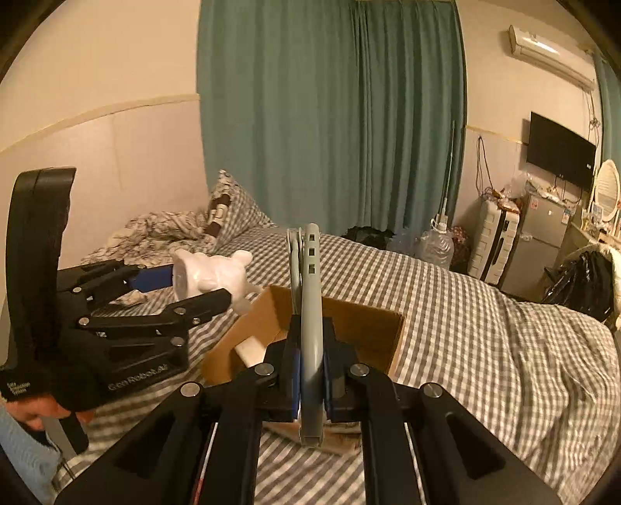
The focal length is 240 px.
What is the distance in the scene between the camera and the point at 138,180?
576 millimetres

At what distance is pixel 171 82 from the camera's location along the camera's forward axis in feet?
1.77

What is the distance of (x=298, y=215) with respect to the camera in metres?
1.46

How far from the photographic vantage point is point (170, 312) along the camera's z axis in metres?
0.12

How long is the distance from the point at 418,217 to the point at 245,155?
5.454 feet

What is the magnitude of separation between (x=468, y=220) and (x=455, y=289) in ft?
5.49

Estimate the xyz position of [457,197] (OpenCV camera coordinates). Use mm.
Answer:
(1265, -538, 1718)

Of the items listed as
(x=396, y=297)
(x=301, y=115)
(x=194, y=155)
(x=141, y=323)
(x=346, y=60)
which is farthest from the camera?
(x=346, y=60)

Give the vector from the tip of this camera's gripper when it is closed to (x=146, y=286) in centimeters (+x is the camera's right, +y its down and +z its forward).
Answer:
(-12.9, -1.6, 2.6)

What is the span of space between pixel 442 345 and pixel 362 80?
7.102 feet

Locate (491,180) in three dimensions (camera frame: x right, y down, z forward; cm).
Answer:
(148.2, -64.8, 145.3)

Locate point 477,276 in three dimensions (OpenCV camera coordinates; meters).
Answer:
(1.261, 0.119, 1.475)

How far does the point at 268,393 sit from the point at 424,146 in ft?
7.12

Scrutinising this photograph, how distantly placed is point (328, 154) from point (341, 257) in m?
1.19

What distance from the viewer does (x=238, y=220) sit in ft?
2.33

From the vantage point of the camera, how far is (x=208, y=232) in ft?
1.89

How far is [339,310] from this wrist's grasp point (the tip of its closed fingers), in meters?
0.22

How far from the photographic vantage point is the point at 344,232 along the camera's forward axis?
7.178ft

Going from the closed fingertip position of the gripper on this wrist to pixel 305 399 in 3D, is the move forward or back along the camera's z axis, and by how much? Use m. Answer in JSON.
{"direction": "back", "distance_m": 0.047}

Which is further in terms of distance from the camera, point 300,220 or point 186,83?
point 300,220

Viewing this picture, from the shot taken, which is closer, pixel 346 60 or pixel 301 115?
pixel 301 115

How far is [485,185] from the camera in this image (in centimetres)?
151.0

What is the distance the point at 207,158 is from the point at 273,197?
0.49 meters

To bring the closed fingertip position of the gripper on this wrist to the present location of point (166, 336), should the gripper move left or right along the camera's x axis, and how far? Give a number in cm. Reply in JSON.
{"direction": "left", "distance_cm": 7.7}

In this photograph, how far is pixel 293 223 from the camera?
1.44 m

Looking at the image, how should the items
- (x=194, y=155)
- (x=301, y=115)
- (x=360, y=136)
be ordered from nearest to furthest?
(x=194, y=155) → (x=301, y=115) → (x=360, y=136)

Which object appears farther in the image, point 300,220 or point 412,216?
point 412,216
